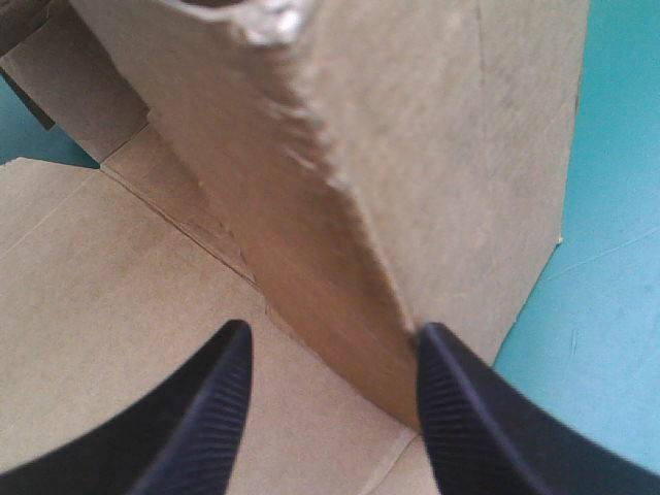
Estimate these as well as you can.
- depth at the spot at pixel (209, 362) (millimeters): 96
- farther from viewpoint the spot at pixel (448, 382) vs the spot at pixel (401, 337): spot at pixel (401, 337)
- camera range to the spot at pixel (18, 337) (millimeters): 287
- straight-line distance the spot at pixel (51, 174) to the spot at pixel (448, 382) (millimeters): 352
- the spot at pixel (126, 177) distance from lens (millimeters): 338
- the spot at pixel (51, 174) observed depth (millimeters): 365
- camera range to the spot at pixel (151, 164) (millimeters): 339
